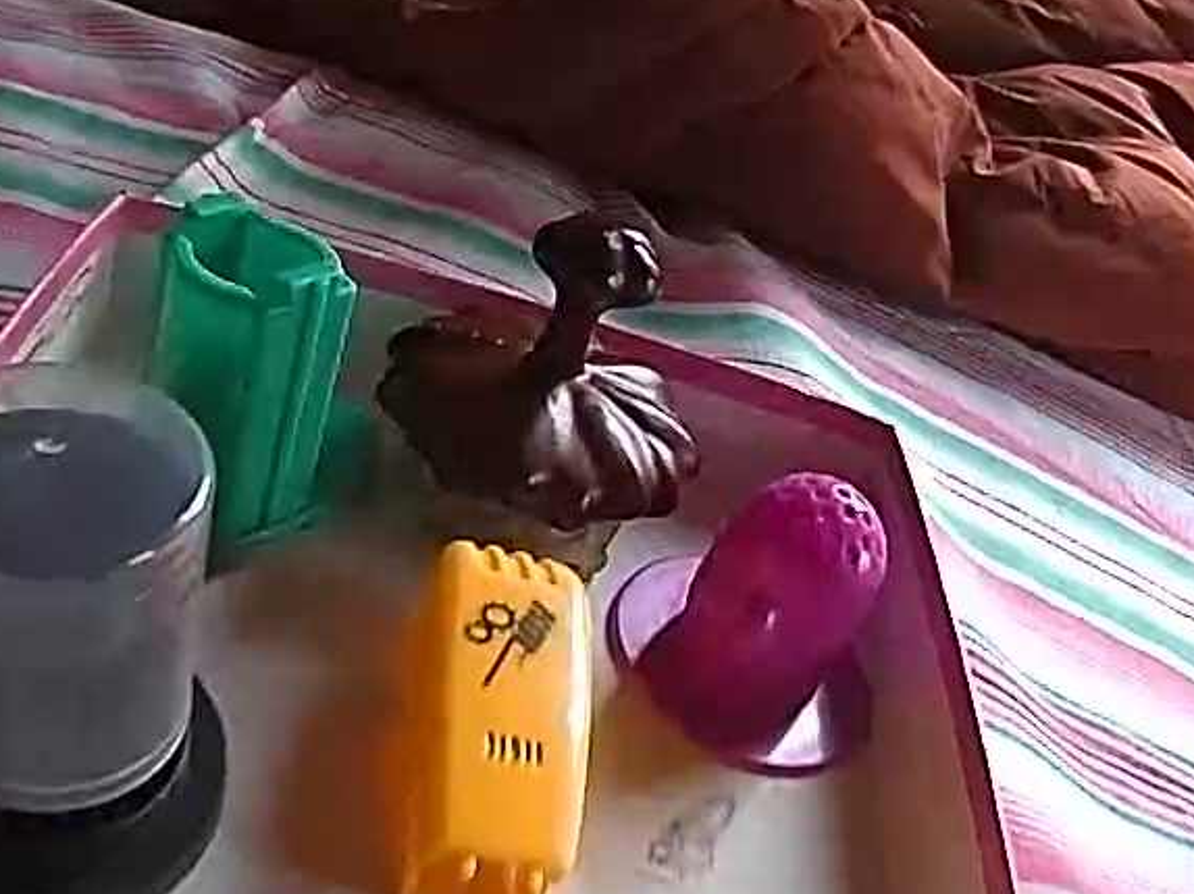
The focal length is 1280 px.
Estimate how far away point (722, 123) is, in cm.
38.0
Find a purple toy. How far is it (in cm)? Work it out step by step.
Pixel: (733, 637)
Endpoints: (665, 712), (885, 570)
Apparent size = sqrt((885 - 665)^2 + (712 - 570)^2) = 262 px
Real size ≈ 5.0 cm
Distance from the camera = focal length * real size / apparent size = 1280 * 5.0 / 262 = 24.4 cm
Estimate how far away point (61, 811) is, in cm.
16.8
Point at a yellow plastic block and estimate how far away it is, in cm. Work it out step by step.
Pixel: (502, 637)
Endpoints: (408, 727), (584, 741)
Apparent size = sqrt((584 - 408)^2 + (741 - 727)^2) = 177 px
Real size ≈ 2.6 cm
Distance from the camera = focal length * real size / apparent size = 1280 * 2.6 / 177 = 18.8 cm
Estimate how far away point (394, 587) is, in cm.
24.3
